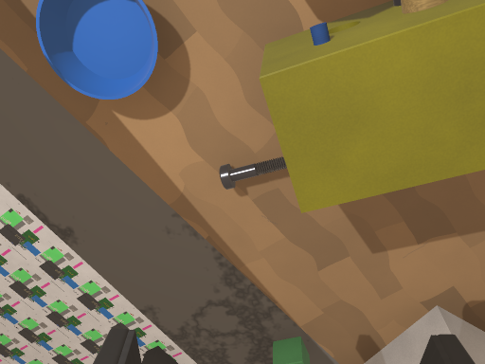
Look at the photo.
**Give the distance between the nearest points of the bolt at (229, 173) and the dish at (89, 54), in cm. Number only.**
6.4

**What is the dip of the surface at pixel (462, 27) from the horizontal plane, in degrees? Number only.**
0

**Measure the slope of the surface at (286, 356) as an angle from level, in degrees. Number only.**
90

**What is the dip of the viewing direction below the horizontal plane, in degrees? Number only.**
62

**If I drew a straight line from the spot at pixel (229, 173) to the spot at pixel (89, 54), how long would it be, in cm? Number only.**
10.1

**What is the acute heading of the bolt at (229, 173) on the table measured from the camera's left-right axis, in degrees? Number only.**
18

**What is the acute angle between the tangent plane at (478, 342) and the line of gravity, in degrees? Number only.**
0

